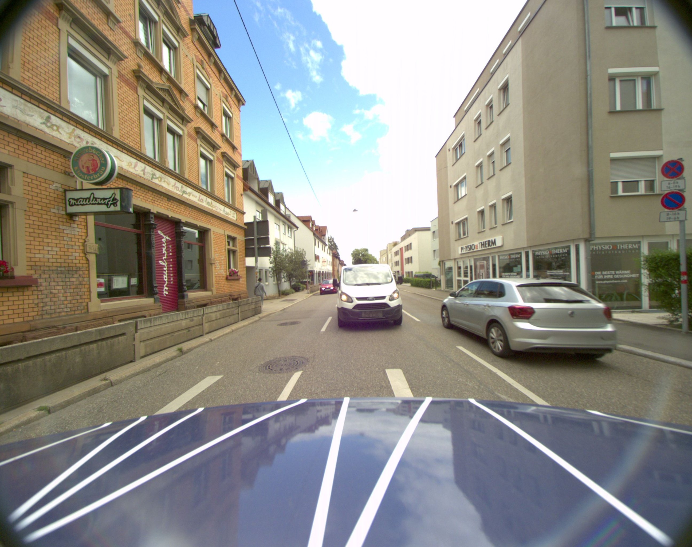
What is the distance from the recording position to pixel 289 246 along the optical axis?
3038 centimetres

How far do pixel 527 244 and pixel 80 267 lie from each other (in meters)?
14.8

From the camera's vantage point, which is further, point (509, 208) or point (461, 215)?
point (461, 215)

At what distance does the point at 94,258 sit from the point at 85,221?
37.9 inches

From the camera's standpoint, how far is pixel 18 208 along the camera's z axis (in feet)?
14.4

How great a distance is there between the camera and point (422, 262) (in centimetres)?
4456

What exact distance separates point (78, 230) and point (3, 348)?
2.57 metres

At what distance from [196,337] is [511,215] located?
14.2m

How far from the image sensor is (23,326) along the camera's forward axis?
14.6 ft

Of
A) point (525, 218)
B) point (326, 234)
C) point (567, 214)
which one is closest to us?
point (567, 214)

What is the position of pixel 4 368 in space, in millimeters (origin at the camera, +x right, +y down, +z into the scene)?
(-4194, 1130, 2972)

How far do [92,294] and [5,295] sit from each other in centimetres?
148

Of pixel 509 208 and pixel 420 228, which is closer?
pixel 509 208

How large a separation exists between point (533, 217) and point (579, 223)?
2185mm

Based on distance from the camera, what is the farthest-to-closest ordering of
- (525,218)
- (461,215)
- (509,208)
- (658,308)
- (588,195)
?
(461,215), (509,208), (525,218), (588,195), (658,308)

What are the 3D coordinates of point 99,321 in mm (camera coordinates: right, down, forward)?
(-5783, 1057, 5669)

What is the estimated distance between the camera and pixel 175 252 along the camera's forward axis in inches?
333

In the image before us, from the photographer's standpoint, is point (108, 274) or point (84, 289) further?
point (108, 274)

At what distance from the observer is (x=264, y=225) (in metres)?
13.9

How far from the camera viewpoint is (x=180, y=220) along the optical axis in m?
8.56

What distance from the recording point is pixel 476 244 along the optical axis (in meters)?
14.8

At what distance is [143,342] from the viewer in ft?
16.1

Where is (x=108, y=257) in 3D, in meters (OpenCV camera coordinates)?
(-7.15, -0.57, 7.27)
